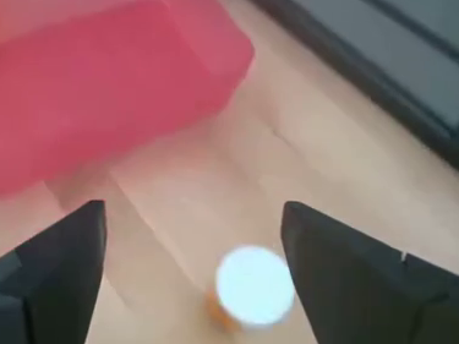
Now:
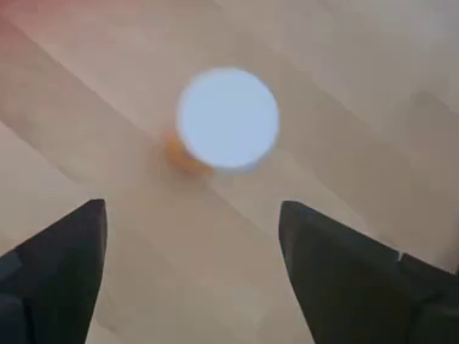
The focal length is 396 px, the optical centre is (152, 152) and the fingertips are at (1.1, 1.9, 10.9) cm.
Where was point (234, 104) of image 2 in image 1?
[260, 274]
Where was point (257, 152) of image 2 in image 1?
[278, 309]
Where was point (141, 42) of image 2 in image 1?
[203, 212]
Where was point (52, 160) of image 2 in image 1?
[119, 292]
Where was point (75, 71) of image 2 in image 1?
[151, 224]
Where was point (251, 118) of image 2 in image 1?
[271, 287]
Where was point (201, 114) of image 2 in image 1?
[233, 276]
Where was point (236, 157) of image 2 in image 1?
[260, 314]
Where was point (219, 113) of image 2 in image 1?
[247, 278]
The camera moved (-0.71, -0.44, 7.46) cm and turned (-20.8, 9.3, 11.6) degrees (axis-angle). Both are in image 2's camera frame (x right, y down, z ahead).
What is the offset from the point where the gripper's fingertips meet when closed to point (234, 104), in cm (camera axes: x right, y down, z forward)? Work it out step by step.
In image 1: (260, 274)
Lens distortion: small
Corrected for the turn = (260, 274) rotated by (20.8, -9.3, -11.6) degrees = (197, 110)
Disparity in x = 197 − 234 = -37 px
Pixels from centre = 197 − 152 = 45 px
Depth = (focal length × move right − pixels from centre × move ahead) / disparity = (396 × (-0.71) − 45 × 7.46) / (-37) = (-281.16 − 335.7) / (-37) = -616.86 / (-37) = 16.7 cm
Right of the camera = (x − centre x) × depth / focal length = (234 − 152) × 16.7 / 396 = 3.5 cm
Down from the camera = (y − centre y) × depth / focal length = (104 − 152) × 16.7 / 396 = -2.0 cm
From the fingertips = (right, down, depth) − fingertips = (3.5, -2.0, 16.7) − (1.1, 1.9, 10.9) = (2.4, -3.9, 5.8) cm
Would the fingertips close on that exact spot? no
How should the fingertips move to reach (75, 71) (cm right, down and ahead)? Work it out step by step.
In image 1: (151, 224)
Lens distortion: small
Corrected for the turn = (151, 224) rotated by (20.8, -9.3, -11.6) degrees = (86, 85)
Disparity in y = 85 − 71 = 14 px
Pixels from centre = 85 − 152 = -67 px
Depth = (focal length × move down − pixels from centre × move ahead) / disparity = (396 × (-0.44) − (-67) × 7.46) / 14 = (-174.24 − (-499.82)) / 14 = 325.58 / 14 = 23.3 cm
Right of the camera = (x − centre x) × depth / focal length = (75 − 152) × 23.3 / 396 = -4.5 cm
Down from the camera = (y − centre y) × depth / focal length = (71 − 152) × 23.3 / 396 = -4.8 cm
From the fingertips = (right, down, depth) − fingertips = (-4.5, -4.8, 23.3) − (1.1, 1.9, 10.9) = (-5.6, -6.7, 12.4) cm
Would the fingertips close on that exact spot? no
